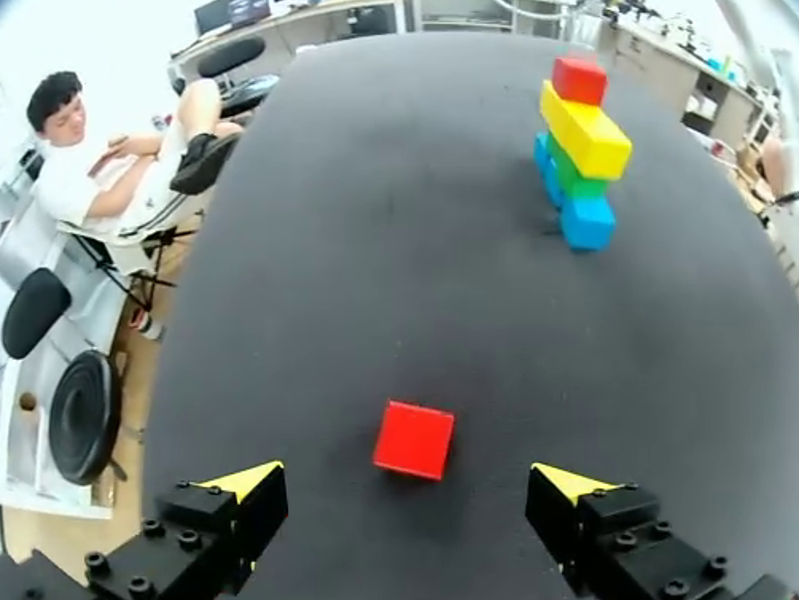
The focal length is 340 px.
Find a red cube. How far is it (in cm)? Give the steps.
Location: (413, 443)
Edges: (380, 432), (447, 447)
Span in pixels = √((447 − 380)² + (447 − 432)²) = 69 px
Real span ≈ 3.1 cm
Distance from the camera = focal length × real span ÷ span in pixels = 340 × 3.1 ÷ 69 = 15.3 cm
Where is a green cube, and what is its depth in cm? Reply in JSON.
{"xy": [575, 187], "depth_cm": 19.1}
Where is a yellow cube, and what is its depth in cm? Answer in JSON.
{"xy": [586, 132], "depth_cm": 15.0}
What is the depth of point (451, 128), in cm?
29.5
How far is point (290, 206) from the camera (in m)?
0.261
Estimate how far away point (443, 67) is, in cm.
38.0
